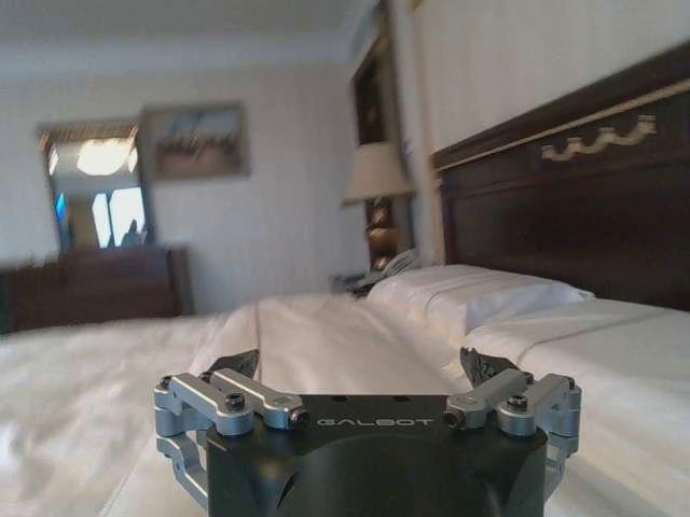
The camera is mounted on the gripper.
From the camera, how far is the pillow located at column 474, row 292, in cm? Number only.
121.3

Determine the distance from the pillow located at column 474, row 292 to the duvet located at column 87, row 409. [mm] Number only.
982

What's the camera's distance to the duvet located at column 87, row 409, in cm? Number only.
79.7

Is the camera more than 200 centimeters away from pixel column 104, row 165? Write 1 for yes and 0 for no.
1

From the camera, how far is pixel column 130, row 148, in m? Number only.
3.330

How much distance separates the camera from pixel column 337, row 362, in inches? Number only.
27.8

